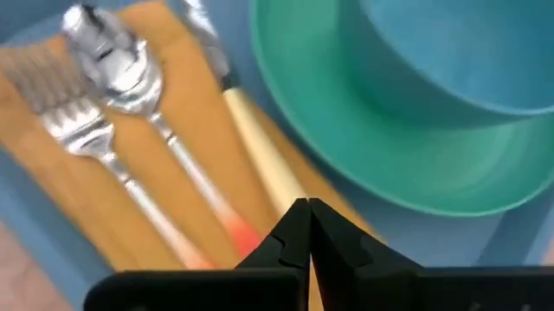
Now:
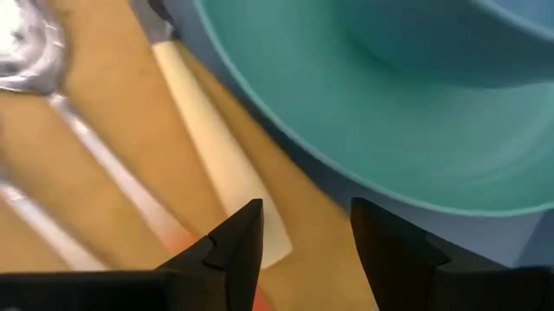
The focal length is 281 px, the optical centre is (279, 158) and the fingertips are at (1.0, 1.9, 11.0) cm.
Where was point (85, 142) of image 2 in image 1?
[172, 149]
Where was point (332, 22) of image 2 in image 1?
[346, 73]
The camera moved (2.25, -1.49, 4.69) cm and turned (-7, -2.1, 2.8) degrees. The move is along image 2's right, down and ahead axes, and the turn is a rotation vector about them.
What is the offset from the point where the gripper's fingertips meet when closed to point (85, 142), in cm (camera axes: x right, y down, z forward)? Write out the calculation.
Match in image 1: (172, 149)
Lens distortion: small
Without the rotation = (172, 149) rotated by (7, 2.1, -2.8) degrees = (181, 120)
Parallax in x = 181 - 85 = 96 px
Pixels from centre = 181 - 279 = -98 px
Depth = (focal length × move right - pixels from centre × move ahead) / parallax = (281 × 2.25 - (-98) × 4.69) / 96 = (632.25 - (-459.62)) / 96 = 1091.87 / 96 = 11.4 cm
Right of the camera = (x - centre x) × depth / focal length = (85 - 279) × 11.4 / 281 = -7.9 cm
Down from the camera = (y - centre y) × depth / focal length = (142 - 158) × 11.4 / 281 = -0.6 cm
From the fingertips = (right, down, depth) - fingertips = (-7.9, -0.6, 11.4) - (1.0, 1.9, 11.0) = (-8.9, -2.5, 0.4) cm
Between the fingers? no
